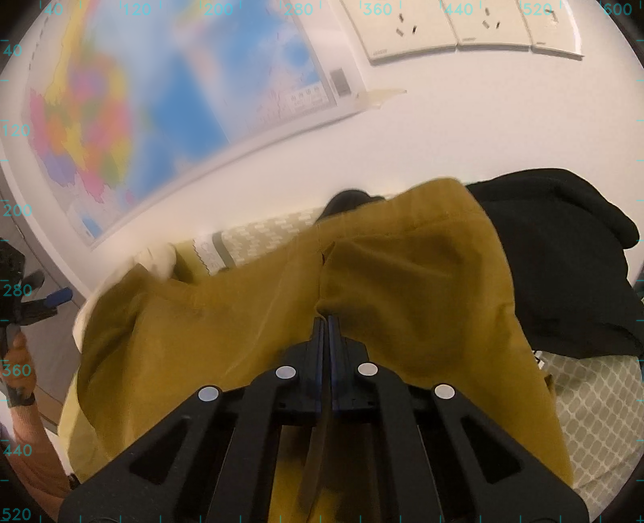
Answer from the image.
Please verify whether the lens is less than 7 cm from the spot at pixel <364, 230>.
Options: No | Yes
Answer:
No
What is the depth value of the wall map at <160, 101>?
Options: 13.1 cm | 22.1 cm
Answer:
22.1 cm
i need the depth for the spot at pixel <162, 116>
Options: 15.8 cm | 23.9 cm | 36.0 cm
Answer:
23.9 cm
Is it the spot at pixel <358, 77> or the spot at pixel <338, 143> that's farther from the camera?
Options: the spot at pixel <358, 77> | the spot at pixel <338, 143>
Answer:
the spot at pixel <338, 143>
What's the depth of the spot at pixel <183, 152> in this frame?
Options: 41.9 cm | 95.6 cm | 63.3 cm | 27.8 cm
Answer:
27.8 cm
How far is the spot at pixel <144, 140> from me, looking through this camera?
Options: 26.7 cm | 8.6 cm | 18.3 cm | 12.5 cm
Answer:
26.7 cm
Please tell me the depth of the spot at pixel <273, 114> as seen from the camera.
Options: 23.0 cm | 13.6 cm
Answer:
23.0 cm
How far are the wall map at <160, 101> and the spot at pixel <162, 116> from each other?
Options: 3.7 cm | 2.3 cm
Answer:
2.3 cm
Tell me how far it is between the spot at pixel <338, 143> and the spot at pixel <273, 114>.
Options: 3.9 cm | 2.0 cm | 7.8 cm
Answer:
7.8 cm
